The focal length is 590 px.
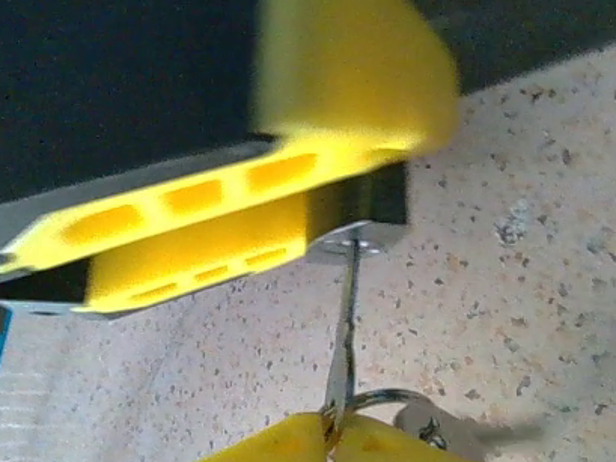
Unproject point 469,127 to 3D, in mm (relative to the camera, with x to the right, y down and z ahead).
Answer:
(43, -28, 156)

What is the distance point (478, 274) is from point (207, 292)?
135 millimetres

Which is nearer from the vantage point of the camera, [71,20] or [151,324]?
[71,20]

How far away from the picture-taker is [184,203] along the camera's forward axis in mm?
71

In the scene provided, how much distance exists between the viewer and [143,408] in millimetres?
272

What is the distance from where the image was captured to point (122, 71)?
6.6 centimetres

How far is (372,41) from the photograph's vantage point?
0.079m

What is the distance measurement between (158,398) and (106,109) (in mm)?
220

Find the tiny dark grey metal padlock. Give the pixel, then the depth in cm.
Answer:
(377, 202), 9.7 cm

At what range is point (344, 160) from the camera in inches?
3.07

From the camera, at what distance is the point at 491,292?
0.140 m

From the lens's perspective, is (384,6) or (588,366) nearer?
(384,6)

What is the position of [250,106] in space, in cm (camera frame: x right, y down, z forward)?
(-0.6, -1.4, 6.5)

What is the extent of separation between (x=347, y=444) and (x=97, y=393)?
0.905 ft

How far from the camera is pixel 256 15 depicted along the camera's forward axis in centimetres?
6.7

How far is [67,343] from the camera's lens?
377 millimetres

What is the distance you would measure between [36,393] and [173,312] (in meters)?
0.200

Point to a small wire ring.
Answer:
[386, 399]

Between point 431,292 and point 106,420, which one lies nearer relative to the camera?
point 431,292
